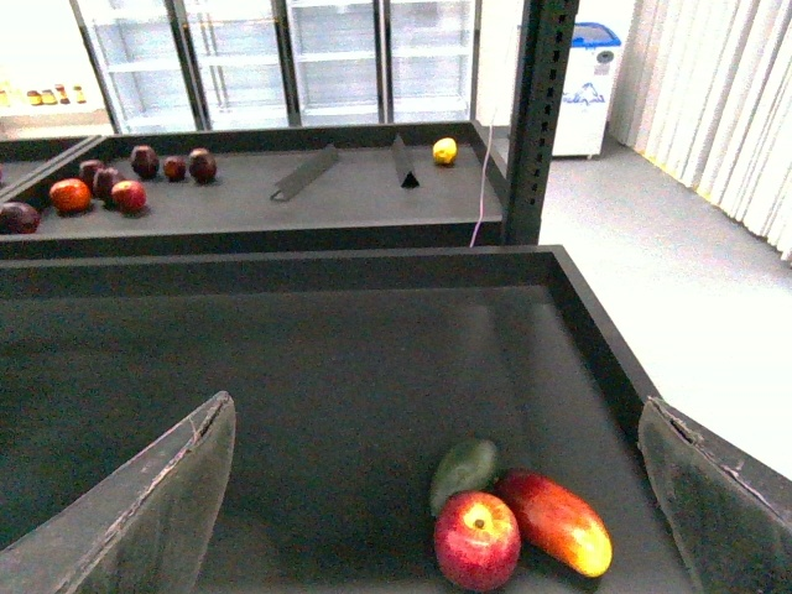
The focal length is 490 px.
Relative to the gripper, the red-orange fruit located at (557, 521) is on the right.
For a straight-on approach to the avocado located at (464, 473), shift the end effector 6.2 cm right and 33.8 cm down.
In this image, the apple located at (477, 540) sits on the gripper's right.
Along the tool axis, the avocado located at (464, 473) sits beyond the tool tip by 27.7 cm.
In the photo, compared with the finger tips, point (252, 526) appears lower.
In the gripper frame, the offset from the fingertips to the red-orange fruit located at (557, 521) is 14.3 cm right, 34.0 cm down and 22.1 cm forward.
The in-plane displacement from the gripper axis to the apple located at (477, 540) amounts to 6.2 cm right and 32.7 cm down.
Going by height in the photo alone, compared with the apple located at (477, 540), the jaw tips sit higher.
